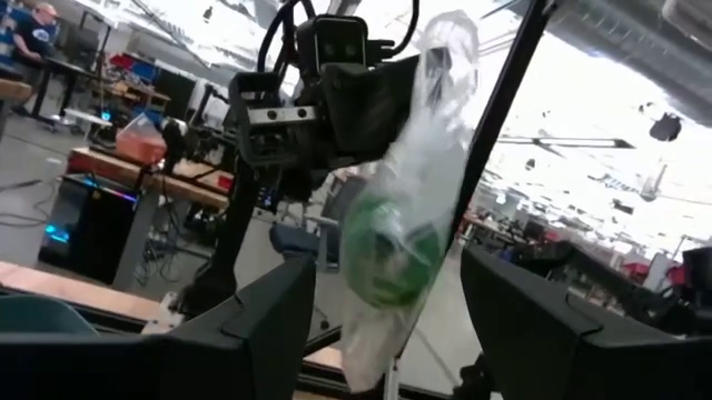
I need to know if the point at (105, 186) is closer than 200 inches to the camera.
Yes.

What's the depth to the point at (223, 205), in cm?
About 207.4 centimetres.

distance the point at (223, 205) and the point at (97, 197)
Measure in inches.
About 32.7 inches.

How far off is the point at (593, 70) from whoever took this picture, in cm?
About 324.3 centimetres.

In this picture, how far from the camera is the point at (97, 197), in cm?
About 218.9 centimetres.

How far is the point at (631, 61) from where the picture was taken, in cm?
About 284.6 centimetres.

